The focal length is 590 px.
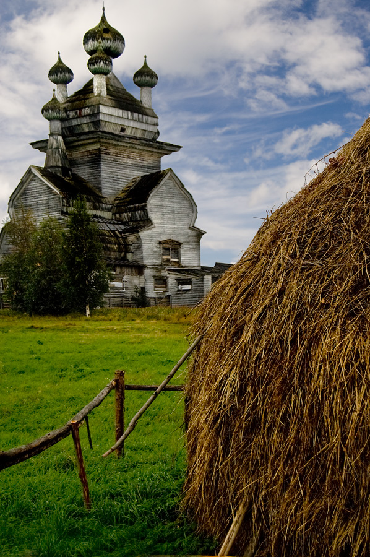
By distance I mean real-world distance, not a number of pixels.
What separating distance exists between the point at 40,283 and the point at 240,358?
1170 inches

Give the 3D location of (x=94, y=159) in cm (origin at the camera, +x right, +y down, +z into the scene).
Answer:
(-660, -873, 4331)

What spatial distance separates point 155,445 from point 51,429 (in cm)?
255

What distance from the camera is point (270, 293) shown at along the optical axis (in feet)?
17.9

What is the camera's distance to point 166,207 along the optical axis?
41.4 metres

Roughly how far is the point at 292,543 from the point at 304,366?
60.3 inches

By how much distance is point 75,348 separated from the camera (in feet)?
68.3

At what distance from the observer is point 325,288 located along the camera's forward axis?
17.0 feet

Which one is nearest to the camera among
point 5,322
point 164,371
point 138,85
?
point 164,371

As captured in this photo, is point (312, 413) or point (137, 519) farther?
point (137, 519)

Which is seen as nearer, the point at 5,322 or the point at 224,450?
the point at 224,450

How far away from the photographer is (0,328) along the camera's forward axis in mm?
26500

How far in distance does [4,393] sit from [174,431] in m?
6.34

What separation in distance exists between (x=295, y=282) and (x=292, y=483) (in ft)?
5.61

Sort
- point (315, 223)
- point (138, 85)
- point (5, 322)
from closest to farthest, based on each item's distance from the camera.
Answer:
1. point (315, 223)
2. point (5, 322)
3. point (138, 85)

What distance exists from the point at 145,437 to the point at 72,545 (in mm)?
5019

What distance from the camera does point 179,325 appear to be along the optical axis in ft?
89.9

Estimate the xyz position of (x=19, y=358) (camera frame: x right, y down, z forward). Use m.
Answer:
(-5.38, 2.58, 19.20)

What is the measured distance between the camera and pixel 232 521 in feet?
18.2

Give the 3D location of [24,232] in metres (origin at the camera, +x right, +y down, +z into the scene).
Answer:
(-10.58, -3.04, 38.97)

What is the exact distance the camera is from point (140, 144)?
147 ft

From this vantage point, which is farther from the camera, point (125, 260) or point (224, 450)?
point (125, 260)

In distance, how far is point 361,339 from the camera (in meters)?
4.77
